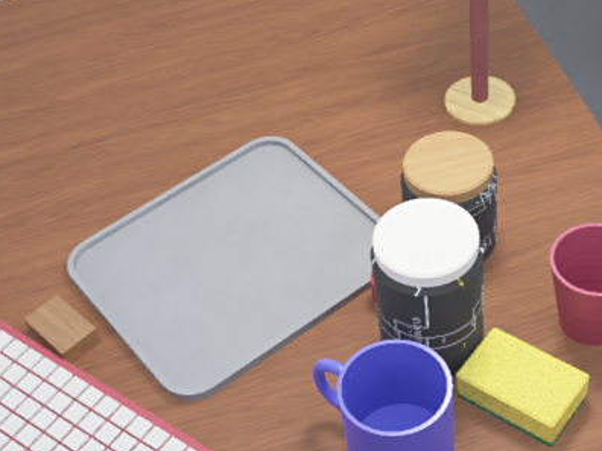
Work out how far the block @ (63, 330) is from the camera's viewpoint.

100.1 centimeters.

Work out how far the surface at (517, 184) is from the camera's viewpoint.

107.6 centimeters.

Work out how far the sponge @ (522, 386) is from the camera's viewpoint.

88.2 centimeters.

